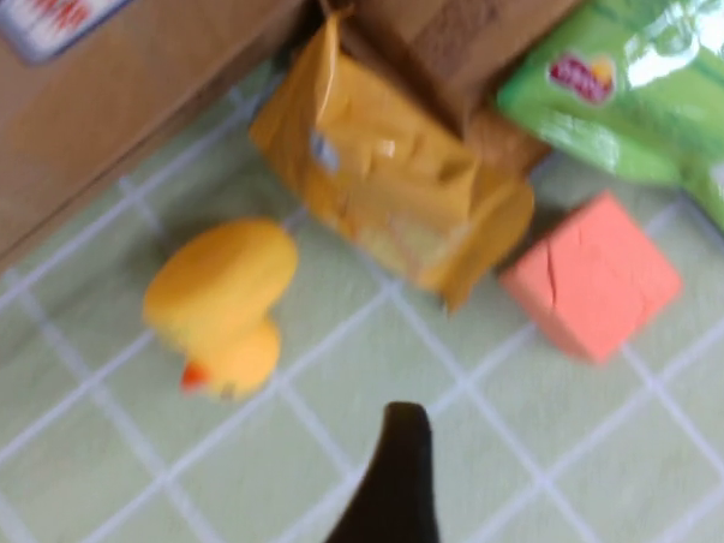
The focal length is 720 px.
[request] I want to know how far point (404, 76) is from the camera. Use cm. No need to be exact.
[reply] 22 cm.
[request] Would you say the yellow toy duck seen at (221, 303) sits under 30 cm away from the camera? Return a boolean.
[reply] True
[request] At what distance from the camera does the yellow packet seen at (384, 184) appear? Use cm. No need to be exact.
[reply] 20 cm.
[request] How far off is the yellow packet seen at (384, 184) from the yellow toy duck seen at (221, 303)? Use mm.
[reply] 57 mm.
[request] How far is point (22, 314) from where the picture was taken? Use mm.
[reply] 239 mm.
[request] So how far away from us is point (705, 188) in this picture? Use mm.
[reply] 217 mm.
